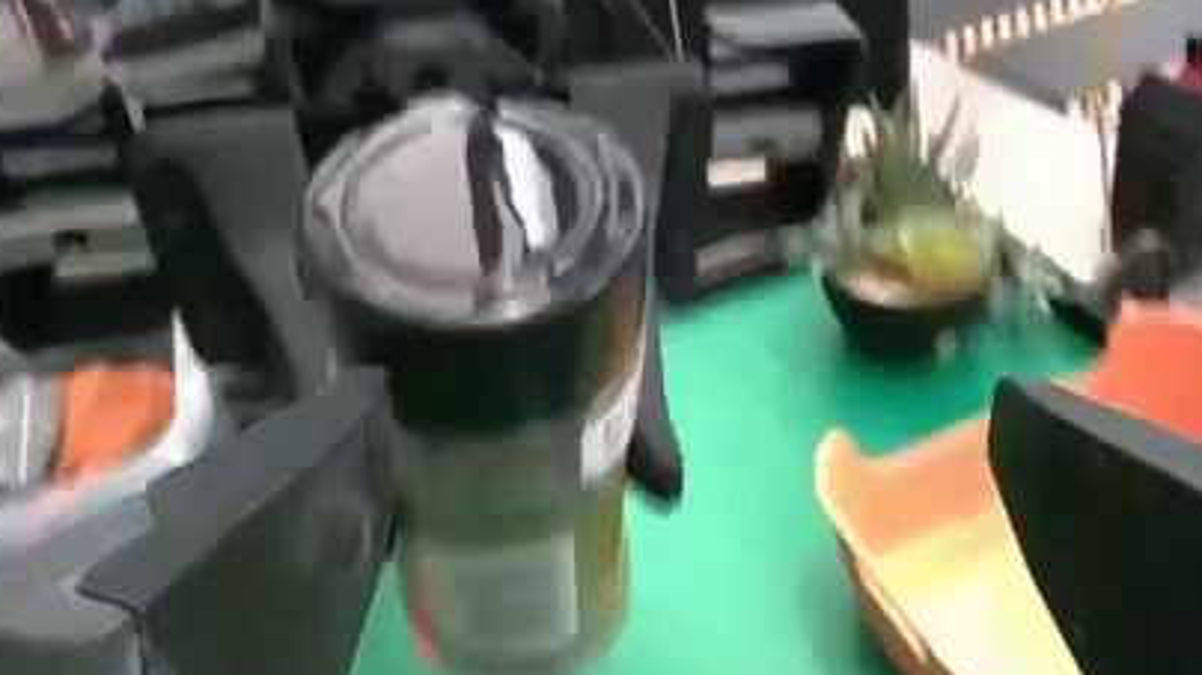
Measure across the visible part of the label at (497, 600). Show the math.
Physical span ≈ 2.3 cm
Opposite edges: (425, 607), (576, 594)
Apparent span = √((576 - 425)² + (607 - 594)²) = 152 px
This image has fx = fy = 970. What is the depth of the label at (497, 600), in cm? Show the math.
Depth = focal length × physical span / apparent span = 970 × 2.3 / 152 = 14.7 cm
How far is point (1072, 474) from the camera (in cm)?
9.2
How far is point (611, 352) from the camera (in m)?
0.123
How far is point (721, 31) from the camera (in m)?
0.195
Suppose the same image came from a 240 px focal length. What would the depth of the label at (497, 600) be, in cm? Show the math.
Depth = focal length × physical span / apparent span = 240 × 2.3 / 152 = 3.6 cm
